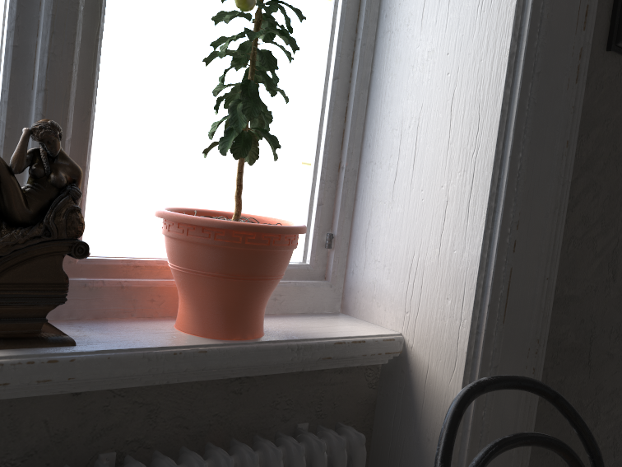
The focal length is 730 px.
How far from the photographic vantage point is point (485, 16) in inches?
53.5

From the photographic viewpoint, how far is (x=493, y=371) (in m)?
1.37

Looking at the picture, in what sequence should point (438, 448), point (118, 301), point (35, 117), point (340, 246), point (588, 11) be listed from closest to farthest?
point (438, 448)
point (35, 117)
point (118, 301)
point (588, 11)
point (340, 246)

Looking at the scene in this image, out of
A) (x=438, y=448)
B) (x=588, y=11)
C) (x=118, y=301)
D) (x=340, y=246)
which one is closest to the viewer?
(x=438, y=448)

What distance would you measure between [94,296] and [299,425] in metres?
0.46

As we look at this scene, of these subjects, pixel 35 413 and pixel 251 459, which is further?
pixel 251 459

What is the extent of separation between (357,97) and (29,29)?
2.26ft

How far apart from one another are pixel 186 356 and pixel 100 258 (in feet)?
0.91

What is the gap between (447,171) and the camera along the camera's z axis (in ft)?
4.64

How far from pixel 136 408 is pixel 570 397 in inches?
37.9

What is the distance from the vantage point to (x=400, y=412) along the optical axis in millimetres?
1481

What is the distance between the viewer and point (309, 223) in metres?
1.63

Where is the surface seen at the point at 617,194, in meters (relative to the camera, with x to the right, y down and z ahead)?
(0.69, -0.09, 1.62)

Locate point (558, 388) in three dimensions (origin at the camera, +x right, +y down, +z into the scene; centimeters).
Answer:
(54, 34, 157)

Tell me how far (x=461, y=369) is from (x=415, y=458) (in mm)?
220

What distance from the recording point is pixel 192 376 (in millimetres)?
1208

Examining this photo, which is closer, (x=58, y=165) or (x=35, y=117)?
(x=58, y=165)

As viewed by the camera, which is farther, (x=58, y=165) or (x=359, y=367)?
(x=359, y=367)

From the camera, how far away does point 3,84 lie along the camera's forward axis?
1176 millimetres

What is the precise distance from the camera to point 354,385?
1490 millimetres

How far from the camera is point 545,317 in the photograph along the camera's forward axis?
144 cm

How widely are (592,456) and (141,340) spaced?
78 cm

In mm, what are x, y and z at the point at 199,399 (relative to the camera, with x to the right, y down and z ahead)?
(-192, 287, 1265)
